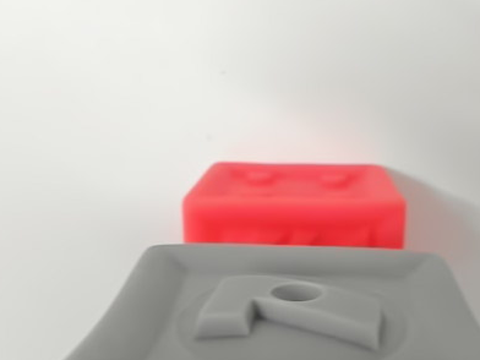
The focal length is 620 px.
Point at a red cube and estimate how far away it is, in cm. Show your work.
Position in the image: (243, 202)
Opposite edges: (184, 200), (404, 207)
Apparent size = sqrt((404 - 184)**2 + (207 - 200)**2) = 220 px
Real size ~ 5.2 cm
Depth = focal length * real size / apparent size = 620 * 5.2 / 220 = 14.7 cm
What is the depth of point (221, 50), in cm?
18.4
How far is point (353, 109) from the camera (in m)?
0.189
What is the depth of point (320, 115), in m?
0.190
